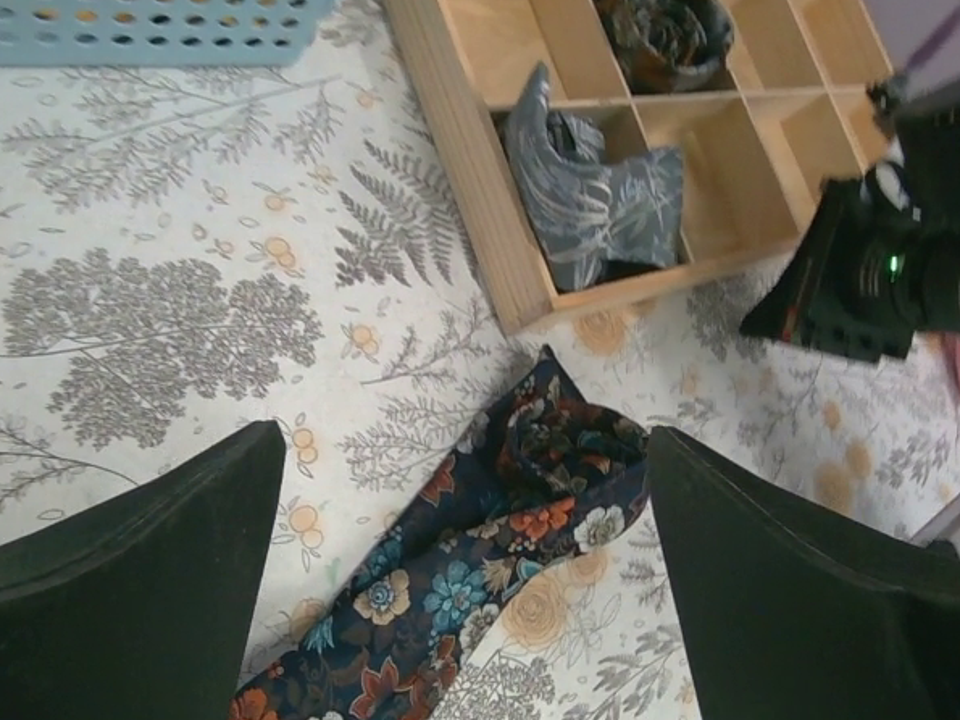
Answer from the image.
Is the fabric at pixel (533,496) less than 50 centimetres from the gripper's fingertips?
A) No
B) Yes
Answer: B) Yes
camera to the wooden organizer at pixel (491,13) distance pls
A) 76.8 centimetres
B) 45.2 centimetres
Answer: B) 45.2 centimetres
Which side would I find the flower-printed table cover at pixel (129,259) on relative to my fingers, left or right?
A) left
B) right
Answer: A) left
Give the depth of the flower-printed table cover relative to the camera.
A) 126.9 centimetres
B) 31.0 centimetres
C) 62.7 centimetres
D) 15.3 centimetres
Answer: B) 31.0 centimetres
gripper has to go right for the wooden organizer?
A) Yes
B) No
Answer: A) Yes
